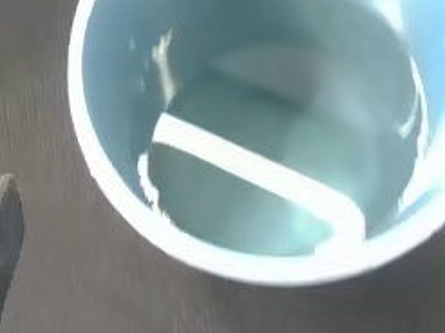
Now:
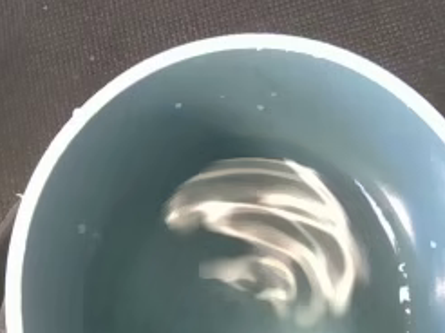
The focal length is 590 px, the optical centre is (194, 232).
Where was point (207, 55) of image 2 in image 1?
out of view
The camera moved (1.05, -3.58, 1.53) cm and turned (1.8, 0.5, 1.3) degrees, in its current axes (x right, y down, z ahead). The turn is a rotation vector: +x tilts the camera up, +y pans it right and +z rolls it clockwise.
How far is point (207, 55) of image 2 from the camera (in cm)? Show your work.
In image 1: out of view, so can't triangulate
Depth by eye ≈ 8.8 cm
